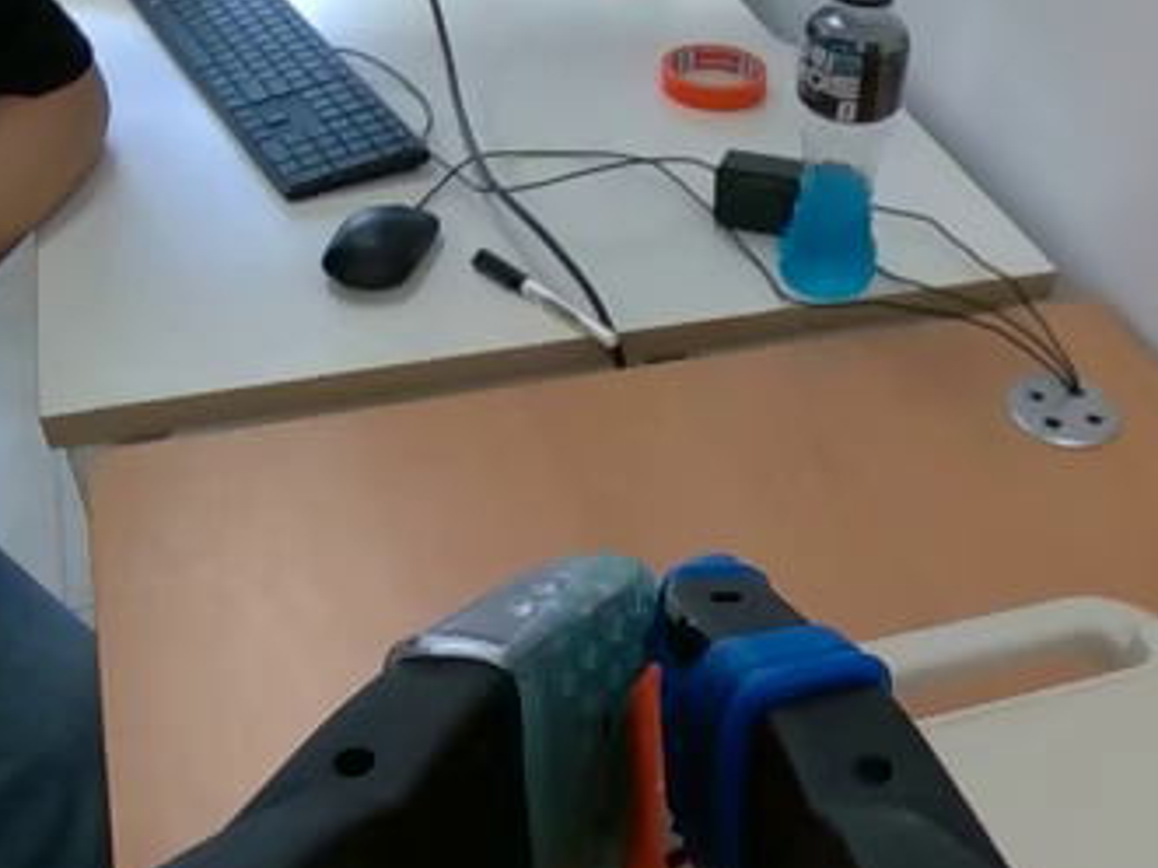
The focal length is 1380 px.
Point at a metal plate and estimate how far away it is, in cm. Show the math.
Position in the image: (1082, 418)
Edge pixels: (1013, 398), (1116, 432)
Size in pixels = √((1116 − 1013)² + (432 − 398)²) = 108 px
True size ≈ 7.0 cm
Depth = focal length × true size / size in pixels = 1380 × 7.0 / 108 = 89.4 cm
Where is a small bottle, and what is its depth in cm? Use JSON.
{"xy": [855, 40], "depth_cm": 82.6}
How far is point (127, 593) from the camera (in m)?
0.727
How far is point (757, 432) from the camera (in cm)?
86.3
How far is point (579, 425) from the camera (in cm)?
85.2
